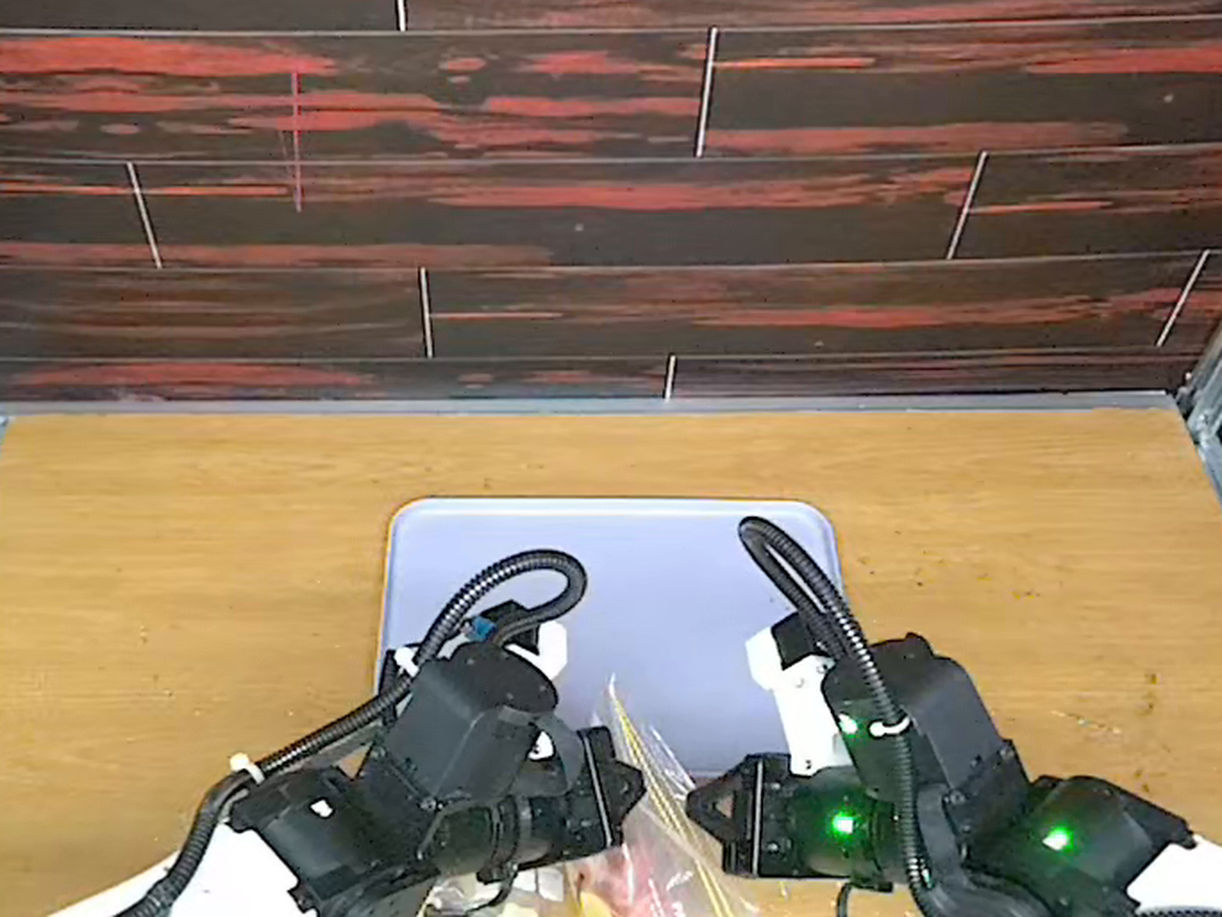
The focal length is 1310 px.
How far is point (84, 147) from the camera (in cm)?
101.2
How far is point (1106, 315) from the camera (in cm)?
117.8
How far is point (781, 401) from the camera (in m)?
1.226
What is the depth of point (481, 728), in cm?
60.0
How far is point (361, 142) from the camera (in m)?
0.994
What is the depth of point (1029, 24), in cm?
94.7
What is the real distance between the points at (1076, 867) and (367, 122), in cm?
71.7
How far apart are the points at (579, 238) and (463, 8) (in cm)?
22.5
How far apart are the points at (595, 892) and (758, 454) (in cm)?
48.8
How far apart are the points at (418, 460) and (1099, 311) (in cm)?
62.3
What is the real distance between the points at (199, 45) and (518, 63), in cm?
23.4
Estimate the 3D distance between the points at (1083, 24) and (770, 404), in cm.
41.6
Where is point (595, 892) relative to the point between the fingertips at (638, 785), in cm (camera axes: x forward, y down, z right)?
4.1, 7.6, -2.3
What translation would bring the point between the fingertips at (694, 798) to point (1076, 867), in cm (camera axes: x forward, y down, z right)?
-24.3, -1.9, 13.1
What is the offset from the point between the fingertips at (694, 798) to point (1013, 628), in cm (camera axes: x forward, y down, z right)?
26.6, -8.5, 29.7
